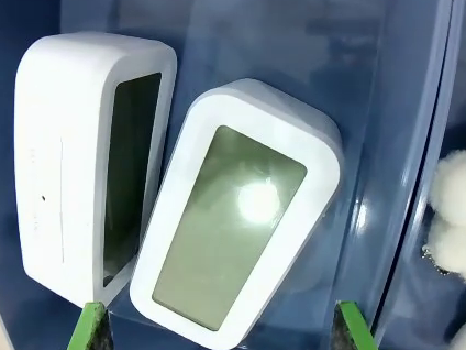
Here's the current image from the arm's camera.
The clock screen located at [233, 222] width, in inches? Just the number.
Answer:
1.6
